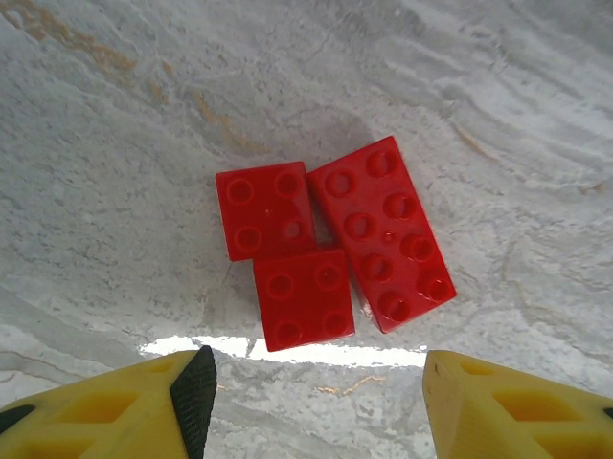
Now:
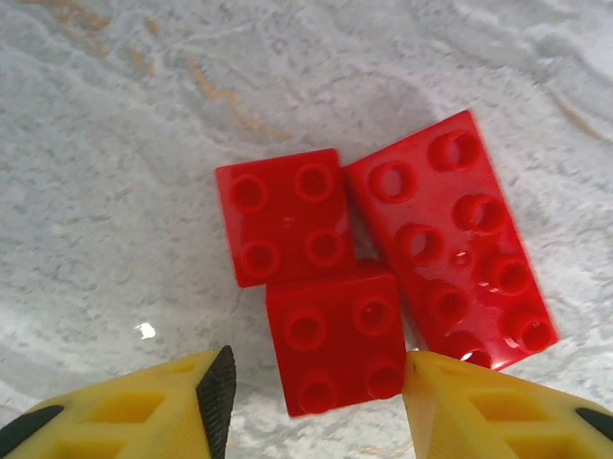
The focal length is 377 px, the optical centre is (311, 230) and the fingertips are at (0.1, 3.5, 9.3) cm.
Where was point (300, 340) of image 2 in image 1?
[277, 298]
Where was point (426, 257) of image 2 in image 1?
[365, 236]
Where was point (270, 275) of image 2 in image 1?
[255, 252]
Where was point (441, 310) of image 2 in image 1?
[375, 273]
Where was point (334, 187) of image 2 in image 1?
[301, 188]
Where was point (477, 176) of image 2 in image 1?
[399, 181]
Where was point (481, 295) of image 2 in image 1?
[402, 262]
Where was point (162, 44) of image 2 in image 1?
[175, 81]
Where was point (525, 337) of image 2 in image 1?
[431, 292]
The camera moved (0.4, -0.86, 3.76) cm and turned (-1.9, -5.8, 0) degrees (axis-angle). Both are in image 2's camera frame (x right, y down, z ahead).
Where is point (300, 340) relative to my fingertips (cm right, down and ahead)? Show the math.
Same point in image 1: (277, 298)
Lens distortion: small
Corrected for the turn = (277, 298) rotated by (1.9, 5.8, 0) degrees = (315, 285)
Parallax in y = 285 - 340 = -55 px
Pixels from centre = 285 - 230 = 55 px
Depth = (focal length * move down - pixels from centre * move ahead) / parallax = (377 * (-0.86) - 55 * 3.76) / (-55) = (-324.22 - 206.8) / (-55) = -531.02 / (-55) = 9.7 cm
Right of the camera = (x - centre x) * depth / focal length = (300 - 311) * 9.7 / 377 = -0.3 cm
Down from the camera = (y - centre y) * depth / focal length = (340 - 230) * 9.7 / 377 = 2.8 cm
Offset = (right, down, depth) - fingertips = (-0.3, 2.8, 9.7) - (0.1, 3.5, 9.3) = (-0.4, -0.7, 0.4) cm
Between the fingers? maybe
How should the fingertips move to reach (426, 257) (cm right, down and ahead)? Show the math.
Same point in image 1: (365, 236)
Lens distortion: small
Corrected for the turn = (365, 236) rotated by (1.9, 5.8, 0) degrees = (405, 223)
Parallax in y = 223 - 257 = -34 px
Pixels from centre = 223 - 230 = -7 px
Depth = (focal length * move down - pixels from centre * move ahead) / parallax = (377 * (-0.86) - (-7) * 3.76) / (-34) = (-324.22 - (-26.32)) / (-34) = -297.9 / (-34) = 8.8 cm
Right of the camera = (x - centre x) * depth / focal length = (426 - 311) * 8.8 / 377 = 2.7 cm
Down from the camera = (y - centre y) * depth / focal length = (257 - 230) * 8.8 / 377 = 0.6 cm
Offset = (right, down, depth) - fingertips = (2.7, 0.6, 8.8) - (0.1, 3.5, 9.3) = (2.6, -2.9, -0.5) cm
Between the fingers? no
